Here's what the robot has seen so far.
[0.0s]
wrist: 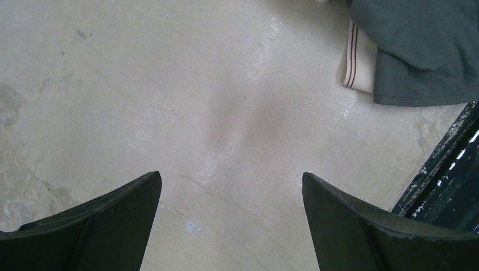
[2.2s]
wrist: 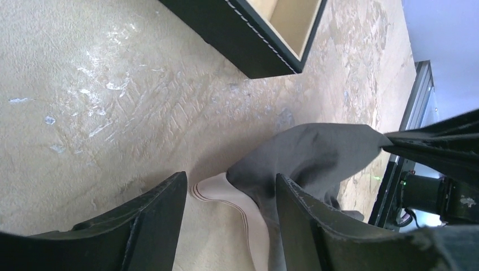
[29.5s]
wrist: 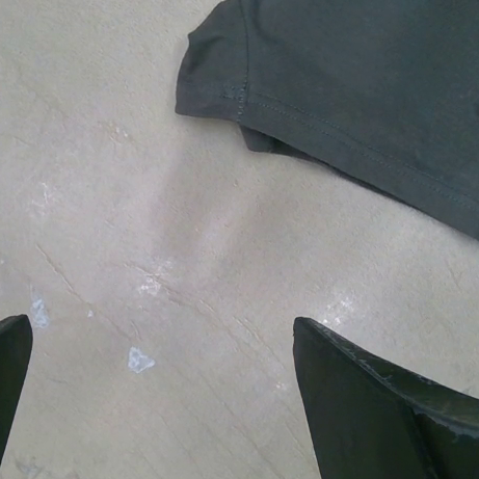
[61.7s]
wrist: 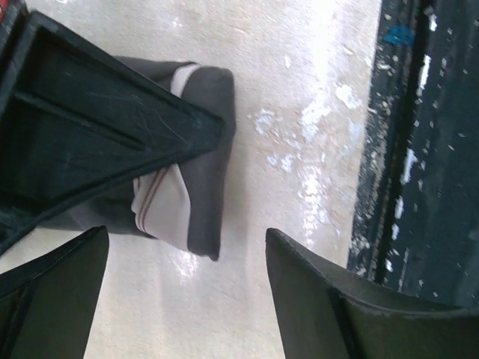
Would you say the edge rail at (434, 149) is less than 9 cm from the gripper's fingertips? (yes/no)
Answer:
No.
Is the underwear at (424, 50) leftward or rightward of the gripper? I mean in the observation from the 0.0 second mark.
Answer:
right
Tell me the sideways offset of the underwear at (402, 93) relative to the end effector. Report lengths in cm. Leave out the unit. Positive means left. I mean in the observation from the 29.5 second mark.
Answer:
-11.6
